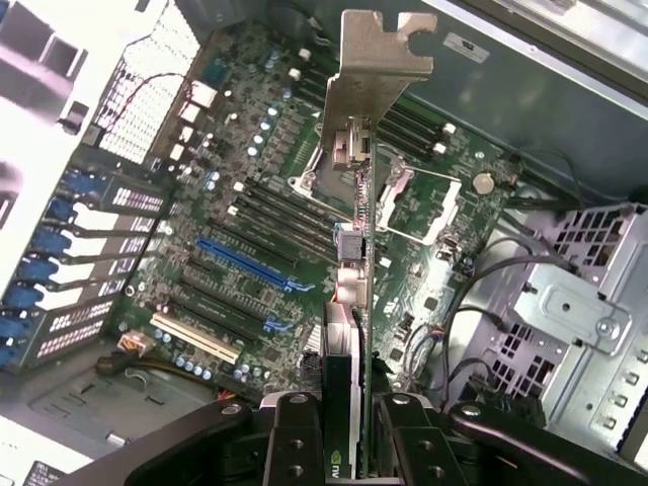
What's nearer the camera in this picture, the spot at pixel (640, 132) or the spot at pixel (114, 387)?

The closer one is the spot at pixel (640, 132).

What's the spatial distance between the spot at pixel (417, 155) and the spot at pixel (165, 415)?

Best guess: 30.7 cm.

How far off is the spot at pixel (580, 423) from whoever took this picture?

Estimated at 30.2 cm.

